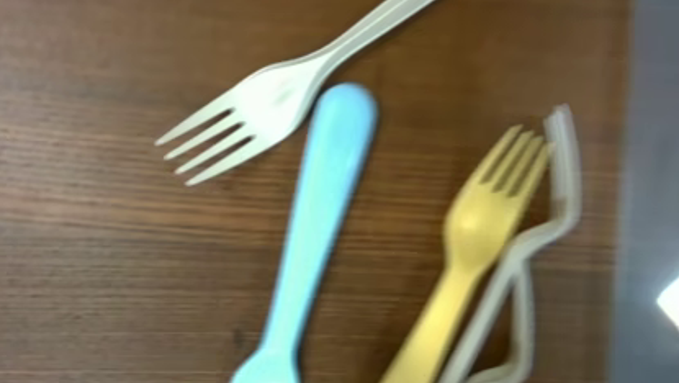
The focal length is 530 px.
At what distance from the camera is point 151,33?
0.201 m

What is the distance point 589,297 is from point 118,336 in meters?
0.187

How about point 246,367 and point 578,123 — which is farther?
point 578,123

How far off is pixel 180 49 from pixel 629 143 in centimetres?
18.2

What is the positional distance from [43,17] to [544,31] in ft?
0.633

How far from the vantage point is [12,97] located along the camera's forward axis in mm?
194

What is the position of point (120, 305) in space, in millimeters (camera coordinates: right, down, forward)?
(-83, 43, 195)

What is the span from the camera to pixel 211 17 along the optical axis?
0.204 metres

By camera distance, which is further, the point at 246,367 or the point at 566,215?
the point at 566,215

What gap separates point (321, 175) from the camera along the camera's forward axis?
200 mm

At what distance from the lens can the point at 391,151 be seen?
0.687ft

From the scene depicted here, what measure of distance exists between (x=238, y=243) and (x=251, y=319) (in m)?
0.030

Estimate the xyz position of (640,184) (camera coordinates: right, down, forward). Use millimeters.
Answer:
(122, -3, 220)

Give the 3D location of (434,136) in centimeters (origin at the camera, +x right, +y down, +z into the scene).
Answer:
(3.7, -2.1, 21.2)

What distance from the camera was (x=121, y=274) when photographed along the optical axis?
0.195 metres

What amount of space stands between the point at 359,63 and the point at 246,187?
0.065 meters

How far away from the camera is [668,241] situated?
22.1 centimetres

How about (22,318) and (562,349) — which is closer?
(22,318)

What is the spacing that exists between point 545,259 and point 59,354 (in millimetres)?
192

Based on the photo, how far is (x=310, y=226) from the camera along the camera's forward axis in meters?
0.198

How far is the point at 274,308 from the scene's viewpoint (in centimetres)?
19.7
